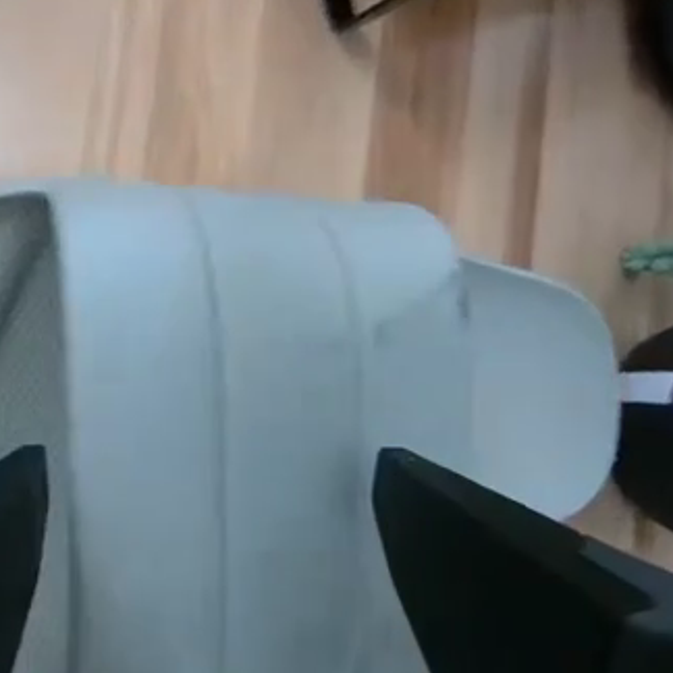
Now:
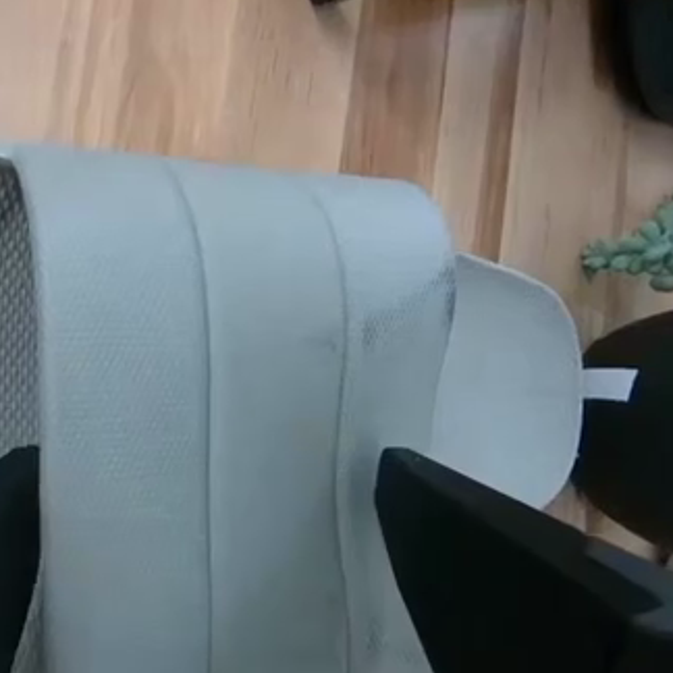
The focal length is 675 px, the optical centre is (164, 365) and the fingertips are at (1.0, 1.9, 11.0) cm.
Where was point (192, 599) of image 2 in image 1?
[206, 588]
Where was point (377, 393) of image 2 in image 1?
[381, 394]
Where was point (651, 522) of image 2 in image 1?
out of view
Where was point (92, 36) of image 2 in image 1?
[121, 77]
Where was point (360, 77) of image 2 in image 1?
[382, 98]
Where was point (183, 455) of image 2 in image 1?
[198, 455]
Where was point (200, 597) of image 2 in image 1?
[215, 586]
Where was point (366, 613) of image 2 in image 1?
[379, 602]
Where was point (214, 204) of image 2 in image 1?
[223, 230]
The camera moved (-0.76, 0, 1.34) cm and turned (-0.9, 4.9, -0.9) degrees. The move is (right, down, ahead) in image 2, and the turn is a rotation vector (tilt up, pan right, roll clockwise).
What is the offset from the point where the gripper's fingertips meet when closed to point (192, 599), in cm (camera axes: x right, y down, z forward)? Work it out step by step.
Match in image 1: (206, 588)
Lens distortion: small
Corrected for the turn = (206, 588) rotated by (0.9, -4.9, 0.9) degrees = (145, 576)
Shift in x = 145 − 192 = -47 px
Pixels from centre = 145 − 164 = -19 px
Depth = (focal length × move right − pixels from centre × move ahead) ÷ shift = (675 × (-0.76) − (-19) × 1.34) ÷ (-47) = (-513 − (-25.46)) ÷ (-47) = -487.54 ÷ (-47) = 10.4 cm
Right of the camera = (x − centre x) × depth ÷ focal length = (192 − 164) × 10.4 ÷ 675 = 0.4 cm
Down from the camera = (y − centre y) × depth ÷ focal length = (599 − 365) × 10.4 ÷ 675 = 3.6 cm
Offset = (right, down, depth) − fingertips = (0.4, 3.6, 10.4) − (1.0, 1.9, 11.0) = (-0.6, 1.7, -0.6) cm
Between the fingers? maybe
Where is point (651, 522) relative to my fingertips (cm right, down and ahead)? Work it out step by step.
Match in image 1: out of view, so can't triangulate
Depth ≈ 24.9 cm
Right of the camera ≈ 18.2 cm
Down from the camera ≈ 5.9 cm
Offset = (right, down, depth) − fingertips = (18.2, 5.9, 24.9) − (1.0, 1.9, 11.0) = (17.2, 4.0, 13.9) cm
Between the fingers? no
